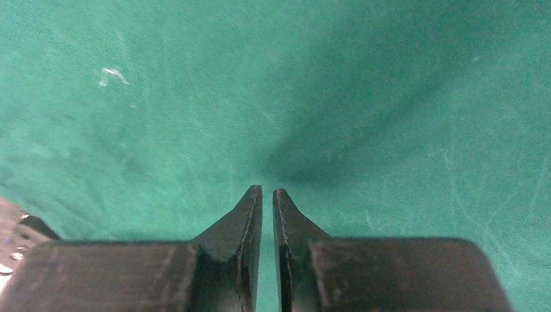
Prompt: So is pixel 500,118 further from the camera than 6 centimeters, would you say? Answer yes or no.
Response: yes

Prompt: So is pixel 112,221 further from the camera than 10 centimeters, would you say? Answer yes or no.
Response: yes

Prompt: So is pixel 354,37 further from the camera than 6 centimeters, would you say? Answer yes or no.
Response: yes

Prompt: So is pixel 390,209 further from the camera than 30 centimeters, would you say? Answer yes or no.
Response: no

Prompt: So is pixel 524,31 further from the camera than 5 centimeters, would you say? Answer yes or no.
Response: yes

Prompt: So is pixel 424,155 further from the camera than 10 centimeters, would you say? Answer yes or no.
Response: yes

